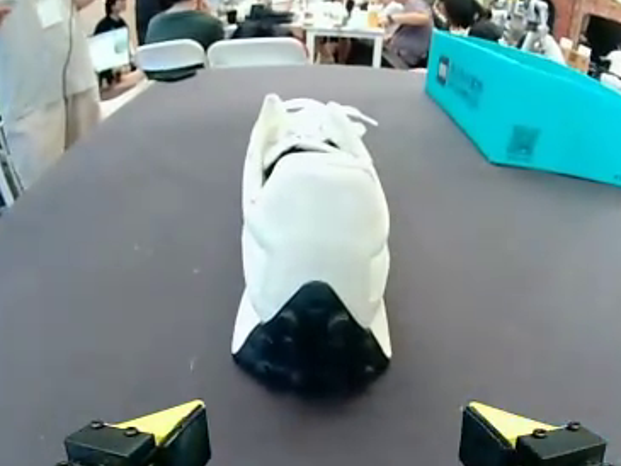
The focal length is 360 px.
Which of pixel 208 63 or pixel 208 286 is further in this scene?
pixel 208 63

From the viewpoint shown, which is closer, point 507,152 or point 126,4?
point 507,152

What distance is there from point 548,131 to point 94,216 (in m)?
0.549

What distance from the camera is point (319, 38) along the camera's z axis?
2.509 metres

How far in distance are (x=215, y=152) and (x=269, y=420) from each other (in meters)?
0.342

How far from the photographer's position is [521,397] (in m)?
0.171

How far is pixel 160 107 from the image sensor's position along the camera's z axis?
0.611 metres

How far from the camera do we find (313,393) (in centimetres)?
18.2

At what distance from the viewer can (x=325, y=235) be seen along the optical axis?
13.6 centimetres

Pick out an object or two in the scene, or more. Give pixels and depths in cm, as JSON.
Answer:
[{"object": "sneaker", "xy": [313, 244], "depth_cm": 13.7}]

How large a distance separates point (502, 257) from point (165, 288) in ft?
0.893

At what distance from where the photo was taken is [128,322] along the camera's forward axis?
0.220 meters

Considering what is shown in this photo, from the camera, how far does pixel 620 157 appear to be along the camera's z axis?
38.9 cm

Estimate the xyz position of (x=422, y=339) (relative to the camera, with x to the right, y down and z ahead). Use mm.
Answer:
(70, 66, 210)

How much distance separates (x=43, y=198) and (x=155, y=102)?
0.351 m

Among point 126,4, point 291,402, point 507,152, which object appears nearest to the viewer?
point 291,402

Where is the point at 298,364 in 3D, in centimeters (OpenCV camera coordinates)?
(-0.6, 6.3, 16.5)

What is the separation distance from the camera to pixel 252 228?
0.154 metres
